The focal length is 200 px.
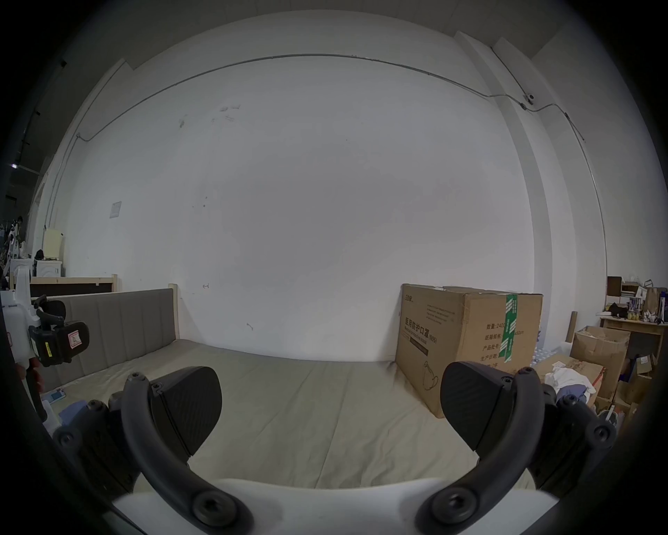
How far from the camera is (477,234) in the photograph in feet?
3.81

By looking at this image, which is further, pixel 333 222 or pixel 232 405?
pixel 333 222

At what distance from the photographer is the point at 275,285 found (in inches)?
44.96

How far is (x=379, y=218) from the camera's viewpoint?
3.809ft

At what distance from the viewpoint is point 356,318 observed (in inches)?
45.13

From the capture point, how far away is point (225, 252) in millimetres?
1141

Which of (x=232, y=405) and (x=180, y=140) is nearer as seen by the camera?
(x=232, y=405)

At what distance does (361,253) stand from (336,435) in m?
0.93

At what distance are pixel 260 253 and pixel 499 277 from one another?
5.587 ft

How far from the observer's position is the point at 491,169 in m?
1.18

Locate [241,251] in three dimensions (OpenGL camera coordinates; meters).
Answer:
(-0.575, 0.101, -1.143)

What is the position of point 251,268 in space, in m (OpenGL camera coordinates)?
(-0.505, -0.001, -1.142)

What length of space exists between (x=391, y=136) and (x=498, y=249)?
1.15m

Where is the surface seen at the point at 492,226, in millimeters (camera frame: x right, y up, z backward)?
(1200, 312, -1163)

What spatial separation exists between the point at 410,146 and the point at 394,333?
4.236 ft

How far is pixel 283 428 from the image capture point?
500mm

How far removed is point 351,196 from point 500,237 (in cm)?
119.1

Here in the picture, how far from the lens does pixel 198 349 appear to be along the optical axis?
0.99 metres

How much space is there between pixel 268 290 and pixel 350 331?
552 mm

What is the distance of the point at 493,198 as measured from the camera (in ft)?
3.84

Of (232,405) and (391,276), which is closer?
(232,405)
